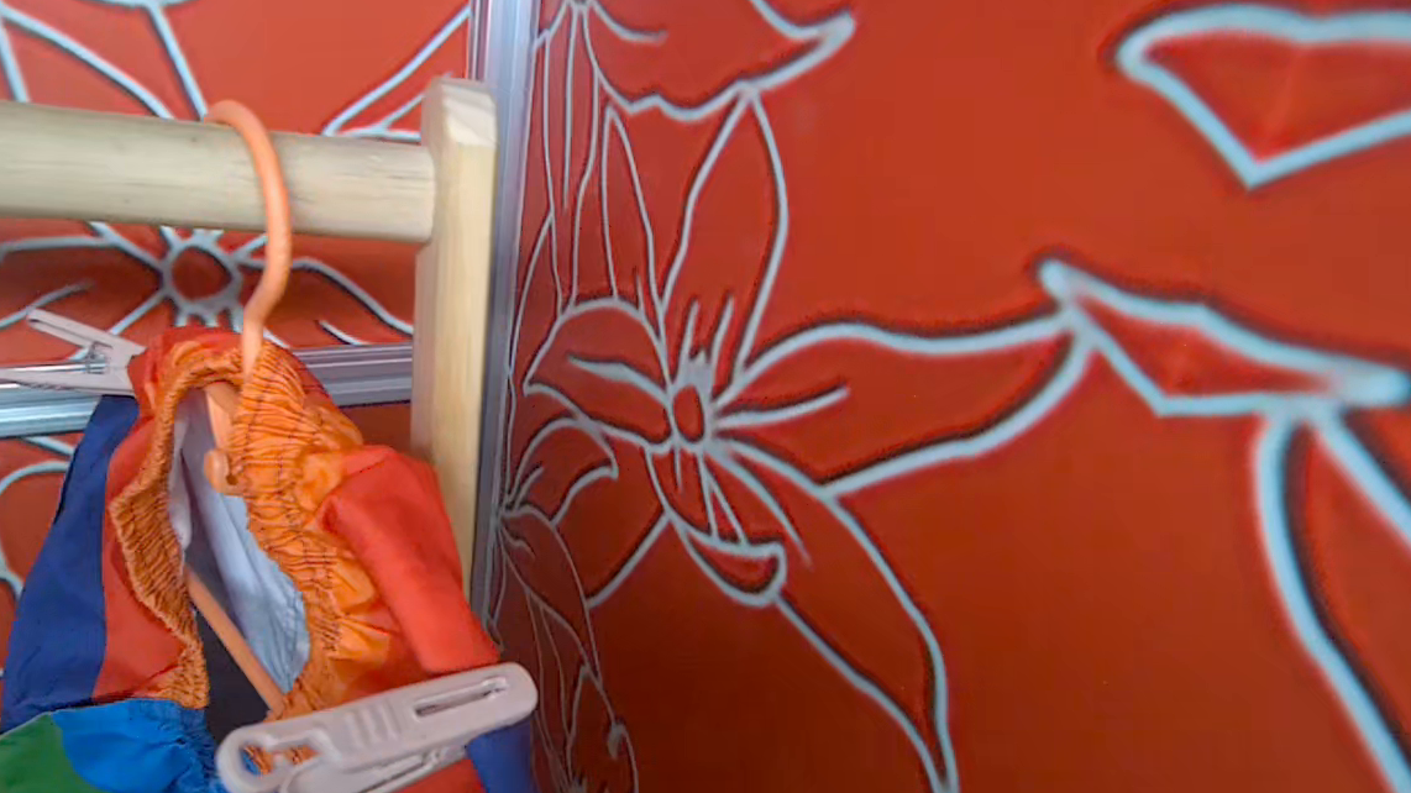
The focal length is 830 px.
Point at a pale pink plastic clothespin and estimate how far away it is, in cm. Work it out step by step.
Location: (372, 735)
Endpoints: (226, 790), (529, 714)
Size in the image = √((529 - 226)² + (790 - 714)²) = 312 px
Actual size ≈ 7.0 cm
Distance = focal length × actual size / size in the image = 830 × 7.0 / 312 = 18.6 cm
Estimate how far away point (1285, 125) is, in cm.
19.0
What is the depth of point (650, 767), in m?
0.486
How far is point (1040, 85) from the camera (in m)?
0.241
